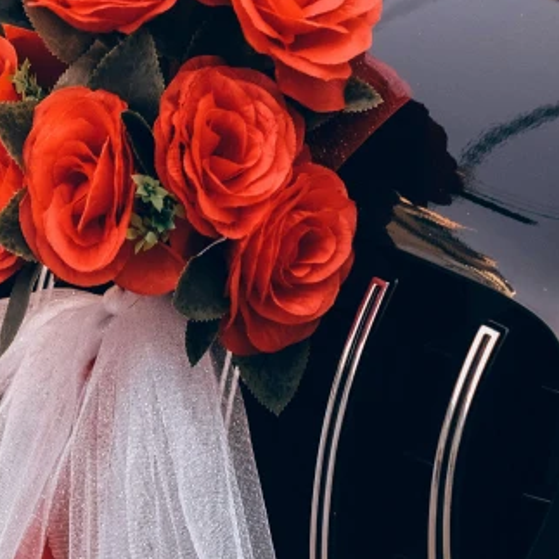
How long is the orange rose near [78, 186] physically? Round it.
Around 10 cm.
How far is the orange rose near [78, 186] away from the chrome grille slat near [329, 476]? Round it.
Around 21 cm.
